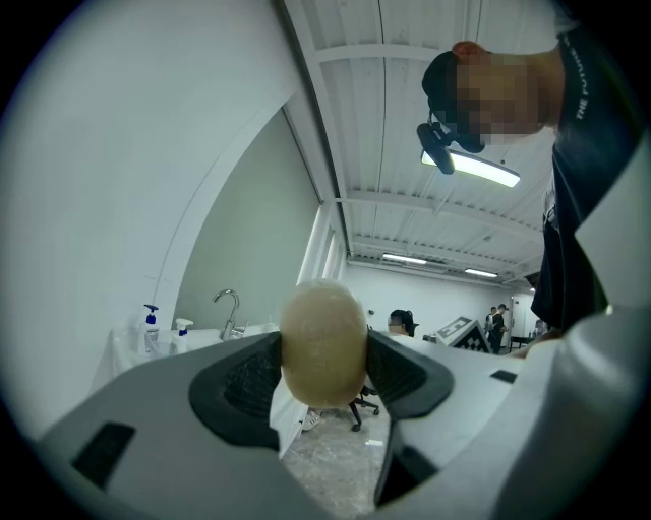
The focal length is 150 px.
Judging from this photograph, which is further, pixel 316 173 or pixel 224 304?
pixel 316 173

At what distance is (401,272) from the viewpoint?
4585 millimetres

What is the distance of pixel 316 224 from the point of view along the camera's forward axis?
2240 millimetres

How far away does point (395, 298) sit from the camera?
4.39 metres

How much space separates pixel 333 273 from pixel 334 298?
3.34 meters

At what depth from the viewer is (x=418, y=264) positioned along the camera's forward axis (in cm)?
426.4

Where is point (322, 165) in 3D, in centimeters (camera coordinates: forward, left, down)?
(167.8, 2.1, -112.3)

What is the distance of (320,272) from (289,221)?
1446 millimetres

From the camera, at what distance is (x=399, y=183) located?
199.6 cm

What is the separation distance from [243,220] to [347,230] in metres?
2.63

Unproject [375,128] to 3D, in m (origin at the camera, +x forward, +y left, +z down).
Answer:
(1.318, -0.549, -1.401)

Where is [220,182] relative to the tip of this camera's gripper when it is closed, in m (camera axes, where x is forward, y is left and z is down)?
(0.454, 0.469, -0.391)

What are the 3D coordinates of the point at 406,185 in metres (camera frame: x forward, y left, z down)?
(1.986, -1.199, -1.079)

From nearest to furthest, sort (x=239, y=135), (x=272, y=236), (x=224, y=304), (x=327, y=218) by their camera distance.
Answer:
1. (x=239, y=135)
2. (x=224, y=304)
3. (x=272, y=236)
4. (x=327, y=218)

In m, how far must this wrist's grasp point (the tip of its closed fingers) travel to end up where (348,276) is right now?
4.79

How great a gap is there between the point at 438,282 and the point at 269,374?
5592 mm

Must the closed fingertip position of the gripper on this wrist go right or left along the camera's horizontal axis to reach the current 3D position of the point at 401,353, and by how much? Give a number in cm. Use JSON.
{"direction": "right", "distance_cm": 2.8}

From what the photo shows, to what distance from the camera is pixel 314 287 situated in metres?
0.10

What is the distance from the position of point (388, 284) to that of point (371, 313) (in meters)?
1.01

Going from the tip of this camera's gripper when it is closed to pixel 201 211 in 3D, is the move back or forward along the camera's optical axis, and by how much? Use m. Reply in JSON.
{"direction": "forward", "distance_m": 0.404}

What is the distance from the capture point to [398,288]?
14.631 ft

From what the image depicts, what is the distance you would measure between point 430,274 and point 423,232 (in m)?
1.94

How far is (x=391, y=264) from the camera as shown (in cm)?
457.6

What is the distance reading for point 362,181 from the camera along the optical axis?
217.2 cm

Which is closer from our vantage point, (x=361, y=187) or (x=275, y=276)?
(x=275, y=276)

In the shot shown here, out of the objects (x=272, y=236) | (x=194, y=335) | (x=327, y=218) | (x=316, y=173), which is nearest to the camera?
(x=194, y=335)
